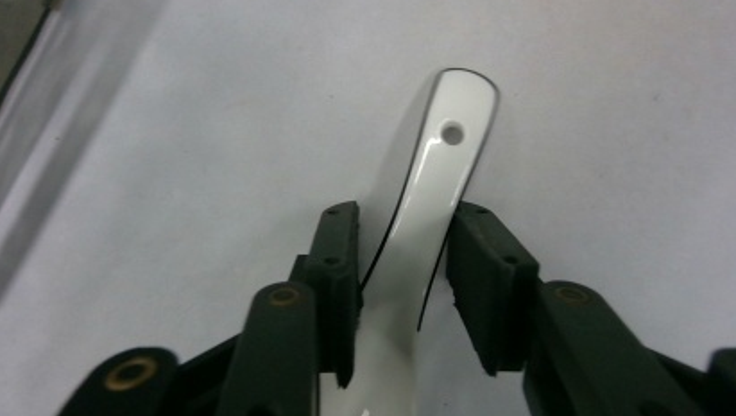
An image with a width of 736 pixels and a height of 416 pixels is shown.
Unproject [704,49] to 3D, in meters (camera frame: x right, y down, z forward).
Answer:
(0.094, -0.044, 0.106)

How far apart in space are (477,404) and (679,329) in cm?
6.2

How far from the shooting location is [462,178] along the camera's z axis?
0.304 feet

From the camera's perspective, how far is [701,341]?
4.33 inches

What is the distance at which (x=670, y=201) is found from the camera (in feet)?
0.355

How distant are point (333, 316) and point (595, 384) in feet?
0.131

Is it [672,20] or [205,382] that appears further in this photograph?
[672,20]

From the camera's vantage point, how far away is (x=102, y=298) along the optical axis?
0.368ft

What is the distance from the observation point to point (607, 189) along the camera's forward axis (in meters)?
0.108

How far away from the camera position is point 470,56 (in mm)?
107

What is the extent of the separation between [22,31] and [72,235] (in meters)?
0.055

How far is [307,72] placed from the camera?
10.8cm

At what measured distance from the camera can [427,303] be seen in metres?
0.110

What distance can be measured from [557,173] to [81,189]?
0.444 feet

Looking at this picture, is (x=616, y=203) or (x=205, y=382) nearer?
(x=205, y=382)

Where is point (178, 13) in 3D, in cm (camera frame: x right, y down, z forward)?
(-5.3, -5.4, 10.8)

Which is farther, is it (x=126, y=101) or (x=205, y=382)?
(x=126, y=101)

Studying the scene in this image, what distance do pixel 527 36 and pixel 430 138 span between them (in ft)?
0.135

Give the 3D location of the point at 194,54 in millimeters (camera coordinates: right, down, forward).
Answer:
(-49, -43, 109)

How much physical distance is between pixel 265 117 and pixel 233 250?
0.127 ft

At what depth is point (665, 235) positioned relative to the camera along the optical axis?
109 mm
